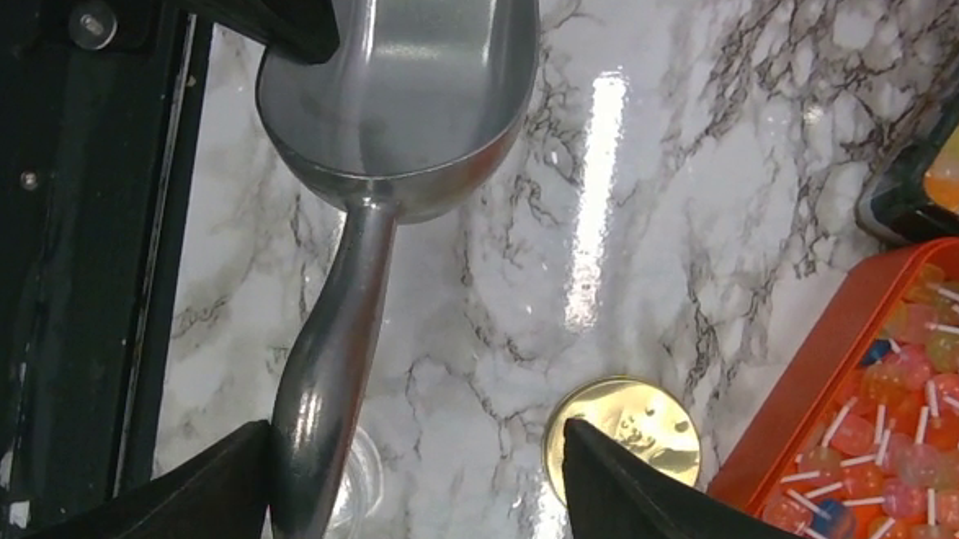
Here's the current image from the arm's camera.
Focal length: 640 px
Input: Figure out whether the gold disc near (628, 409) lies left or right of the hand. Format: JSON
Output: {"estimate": "right"}
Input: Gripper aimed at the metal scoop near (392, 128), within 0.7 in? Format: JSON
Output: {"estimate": false}
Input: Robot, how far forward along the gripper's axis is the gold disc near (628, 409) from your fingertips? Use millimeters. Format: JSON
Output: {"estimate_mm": 116}
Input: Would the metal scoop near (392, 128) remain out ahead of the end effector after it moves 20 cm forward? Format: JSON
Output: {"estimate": false}
